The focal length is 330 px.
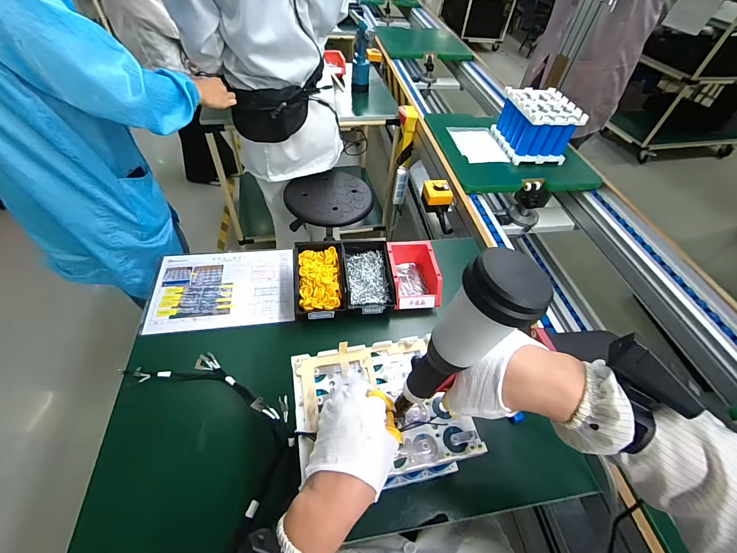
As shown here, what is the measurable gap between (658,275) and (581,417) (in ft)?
2.730

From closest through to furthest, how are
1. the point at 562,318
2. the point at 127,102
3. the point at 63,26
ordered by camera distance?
the point at 63,26 < the point at 127,102 < the point at 562,318

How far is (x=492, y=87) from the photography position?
172.2cm

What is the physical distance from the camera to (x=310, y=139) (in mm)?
1083

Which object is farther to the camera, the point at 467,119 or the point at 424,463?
the point at 467,119

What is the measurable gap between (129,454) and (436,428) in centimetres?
48.0

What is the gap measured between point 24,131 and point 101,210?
19.2 centimetres

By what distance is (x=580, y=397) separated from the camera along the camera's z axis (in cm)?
28.7

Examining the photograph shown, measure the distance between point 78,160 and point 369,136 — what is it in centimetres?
159.4

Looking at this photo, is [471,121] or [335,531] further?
[471,121]

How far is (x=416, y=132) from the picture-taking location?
1.318 meters

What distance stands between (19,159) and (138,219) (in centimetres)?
22.6

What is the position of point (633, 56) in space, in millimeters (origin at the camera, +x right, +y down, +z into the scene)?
(1064, -886, 1320)

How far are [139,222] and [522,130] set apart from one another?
1.138 m

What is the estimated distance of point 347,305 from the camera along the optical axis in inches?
26.39

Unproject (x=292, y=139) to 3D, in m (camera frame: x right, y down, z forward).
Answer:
(-0.249, -0.449, 1.079)

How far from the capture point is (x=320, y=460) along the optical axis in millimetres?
360

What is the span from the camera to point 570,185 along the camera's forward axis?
108.7 centimetres

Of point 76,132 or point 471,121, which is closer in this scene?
point 76,132

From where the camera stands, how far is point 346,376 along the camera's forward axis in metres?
0.478

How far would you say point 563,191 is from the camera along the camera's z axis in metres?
1.151

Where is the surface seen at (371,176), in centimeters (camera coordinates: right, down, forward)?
(2.2, -64.2, 211.9)

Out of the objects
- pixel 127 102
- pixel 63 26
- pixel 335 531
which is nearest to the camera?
pixel 335 531
